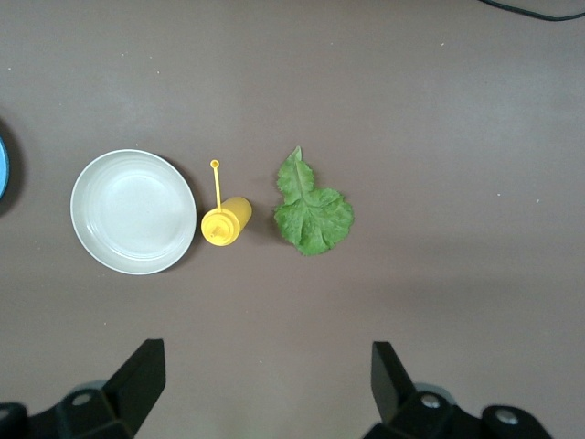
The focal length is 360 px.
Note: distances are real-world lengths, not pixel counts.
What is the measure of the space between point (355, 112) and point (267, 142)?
143mm

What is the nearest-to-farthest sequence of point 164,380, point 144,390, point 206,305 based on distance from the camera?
point 144,390 → point 164,380 → point 206,305

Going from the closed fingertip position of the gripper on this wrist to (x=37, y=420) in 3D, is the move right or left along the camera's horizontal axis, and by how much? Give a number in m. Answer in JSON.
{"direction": "left", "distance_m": 0.065}

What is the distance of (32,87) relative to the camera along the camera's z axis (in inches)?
21.34

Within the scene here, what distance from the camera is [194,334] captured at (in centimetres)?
61.5

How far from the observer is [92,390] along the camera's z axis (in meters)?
0.110

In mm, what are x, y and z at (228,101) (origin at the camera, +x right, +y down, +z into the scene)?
(-103, -184, 545)

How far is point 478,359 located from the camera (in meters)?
0.620

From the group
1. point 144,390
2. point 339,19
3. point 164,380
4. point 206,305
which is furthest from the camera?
point 206,305

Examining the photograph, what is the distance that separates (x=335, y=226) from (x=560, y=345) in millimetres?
456

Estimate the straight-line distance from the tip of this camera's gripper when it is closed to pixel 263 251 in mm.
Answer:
426

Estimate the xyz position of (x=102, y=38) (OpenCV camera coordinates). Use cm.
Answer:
(-29.0, -27.5, 52.9)

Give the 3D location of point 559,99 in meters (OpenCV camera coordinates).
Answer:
(0.410, -0.188, 0.541)

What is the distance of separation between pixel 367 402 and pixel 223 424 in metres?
0.268

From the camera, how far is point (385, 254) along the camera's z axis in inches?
23.11

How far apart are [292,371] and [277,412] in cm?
8.7

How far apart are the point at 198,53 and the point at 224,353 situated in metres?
0.495

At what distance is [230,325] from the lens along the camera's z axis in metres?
0.611

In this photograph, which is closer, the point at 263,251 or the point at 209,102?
the point at 209,102

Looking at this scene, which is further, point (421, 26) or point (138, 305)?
point (138, 305)

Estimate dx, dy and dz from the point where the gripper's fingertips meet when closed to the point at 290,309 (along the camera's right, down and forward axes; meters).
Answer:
(0.003, 0.092, 0.441)

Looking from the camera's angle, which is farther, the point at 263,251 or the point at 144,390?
the point at 263,251

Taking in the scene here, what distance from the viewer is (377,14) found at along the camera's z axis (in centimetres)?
52.1

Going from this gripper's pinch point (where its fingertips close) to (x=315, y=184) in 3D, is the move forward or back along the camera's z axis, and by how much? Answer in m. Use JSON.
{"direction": "forward", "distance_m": 0.404}

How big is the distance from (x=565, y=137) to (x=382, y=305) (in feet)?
1.289

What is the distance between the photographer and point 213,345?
0.618 meters

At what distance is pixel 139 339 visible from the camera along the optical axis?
0.617 m
